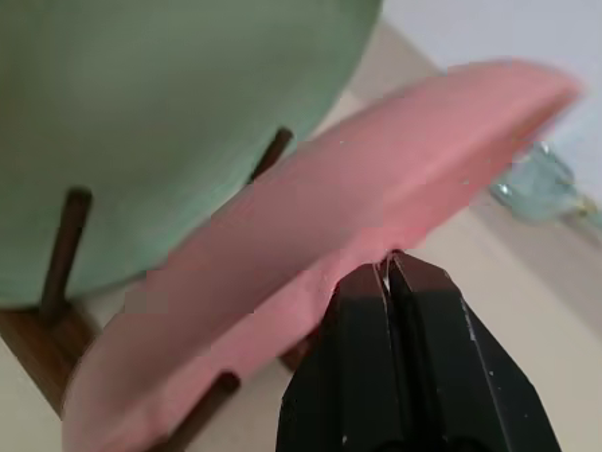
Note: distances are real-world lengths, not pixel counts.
how far apart the spot at pixel [433, 276] and the spot at pixel [436, 296]
Reply in plain English. I get 0.9 cm.
Looking at this photo, is the spot at pixel [22, 367] or the spot at pixel [452, 145] farther from where the picture was taken? Reply in plain English. the spot at pixel [22, 367]
How far does the camera sit from the spot at pixel [513, 441]? Reply in plain English. The camera is 5.7 cm from the spot at pixel [513, 441].
Work out how far the spot at pixel [336, 58] is from the camera's viewpoint. Reply in plain English. I'd say 24.0 cm.
I want to know how far the spot at pixel [436, 296] is from the camera. Reply in plain English. Depth: 7.3 cm.
What depth would a depth sensor at the camera report for the spot at pixel [433, 276]? Reply in plain English. Close to 8.1 cm.
Give the 3D distance separating the spot at pixel [22, 367] and the spot at pixel [336, 58]. Reply in plain English. That's roughly 19.0 cm.
